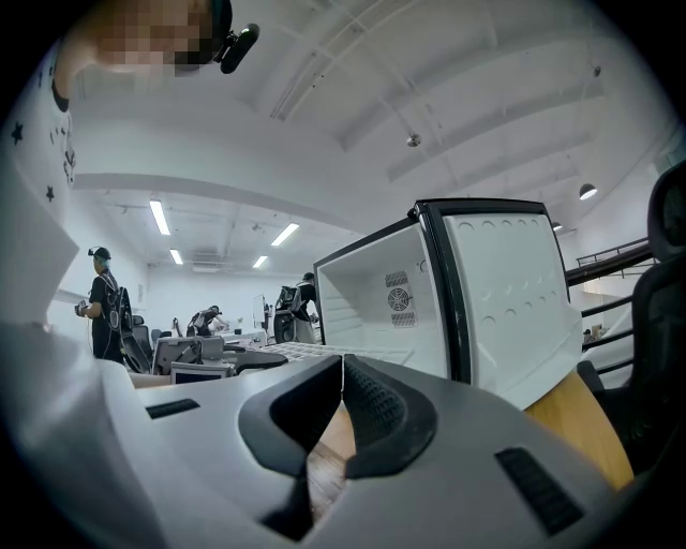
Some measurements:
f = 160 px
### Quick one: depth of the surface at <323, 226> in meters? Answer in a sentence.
I'd say 3.80m.

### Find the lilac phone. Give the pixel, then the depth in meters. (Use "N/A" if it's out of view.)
N/A

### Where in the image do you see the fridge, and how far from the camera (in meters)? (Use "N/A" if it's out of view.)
<392, 312>, 0.56m

